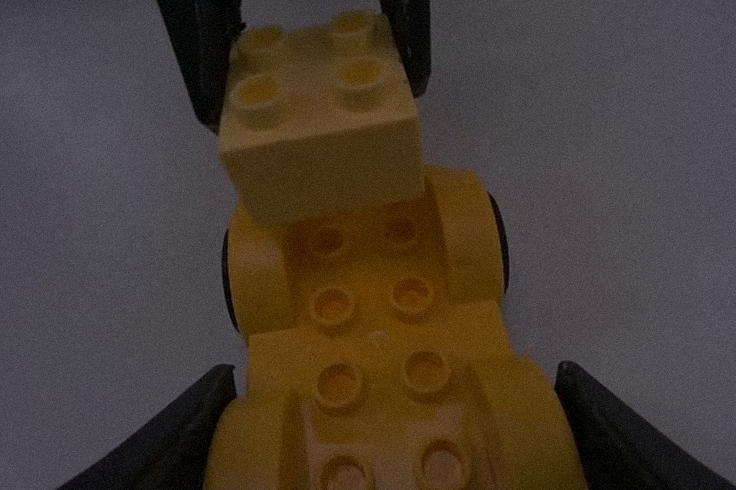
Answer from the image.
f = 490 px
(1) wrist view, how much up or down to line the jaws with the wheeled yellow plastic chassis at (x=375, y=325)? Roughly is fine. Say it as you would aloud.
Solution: up: twelve millimetres
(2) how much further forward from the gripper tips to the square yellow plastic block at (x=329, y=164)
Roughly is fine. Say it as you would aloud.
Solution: seven millimetres
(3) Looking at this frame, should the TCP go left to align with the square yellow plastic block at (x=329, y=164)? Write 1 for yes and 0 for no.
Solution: 1
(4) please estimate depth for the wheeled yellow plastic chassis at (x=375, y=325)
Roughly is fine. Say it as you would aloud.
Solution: ninety-five millimetres
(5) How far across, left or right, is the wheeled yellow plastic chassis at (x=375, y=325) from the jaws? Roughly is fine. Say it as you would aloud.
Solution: left: five millimetres
